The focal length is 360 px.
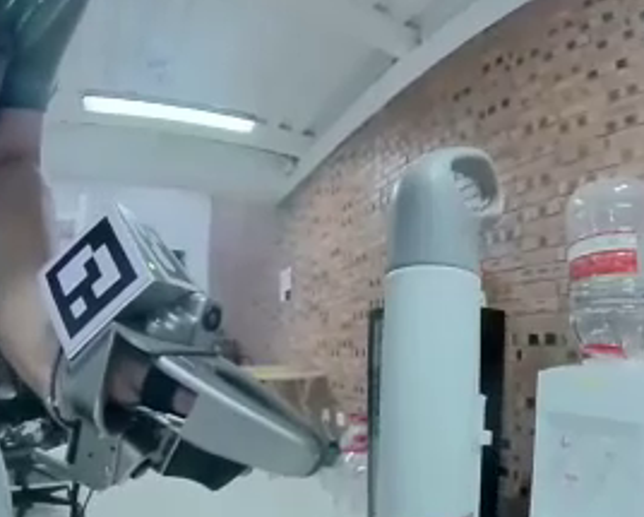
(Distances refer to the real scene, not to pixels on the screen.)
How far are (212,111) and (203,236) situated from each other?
2.223m

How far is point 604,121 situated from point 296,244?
9.952ft

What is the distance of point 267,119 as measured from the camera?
3707mm

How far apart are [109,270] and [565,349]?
1.351m

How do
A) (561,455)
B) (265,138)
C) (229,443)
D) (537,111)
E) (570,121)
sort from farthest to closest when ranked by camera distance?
(265,138) > (537,111) > (570,121) > (561,455) > (229,443)

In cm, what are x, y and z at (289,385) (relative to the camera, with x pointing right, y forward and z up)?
(-30.6, 298.7, -105.2)

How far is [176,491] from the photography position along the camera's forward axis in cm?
214.4

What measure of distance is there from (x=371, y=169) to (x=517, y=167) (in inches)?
50.32

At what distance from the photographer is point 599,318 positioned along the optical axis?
0.698m

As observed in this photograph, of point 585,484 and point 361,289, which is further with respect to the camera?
point 361,289

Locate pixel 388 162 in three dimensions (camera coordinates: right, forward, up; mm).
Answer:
(409, 2418, 637)

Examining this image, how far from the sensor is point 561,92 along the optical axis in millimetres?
1291

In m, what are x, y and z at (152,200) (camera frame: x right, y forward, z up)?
(-2.054, 4.587, 0.752)

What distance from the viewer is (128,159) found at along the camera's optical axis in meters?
3.851

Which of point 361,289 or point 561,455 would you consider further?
point 361,289

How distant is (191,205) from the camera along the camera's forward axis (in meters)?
4.750

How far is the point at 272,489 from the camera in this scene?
2207 mm

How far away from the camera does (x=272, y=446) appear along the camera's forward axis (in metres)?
0.176

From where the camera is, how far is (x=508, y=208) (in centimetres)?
145.2

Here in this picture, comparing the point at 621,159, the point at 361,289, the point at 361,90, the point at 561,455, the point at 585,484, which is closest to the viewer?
the point at 585,484

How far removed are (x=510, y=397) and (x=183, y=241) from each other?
4.332 m

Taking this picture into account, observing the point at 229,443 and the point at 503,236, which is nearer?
the point at 229,443

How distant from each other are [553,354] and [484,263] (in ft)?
1.771
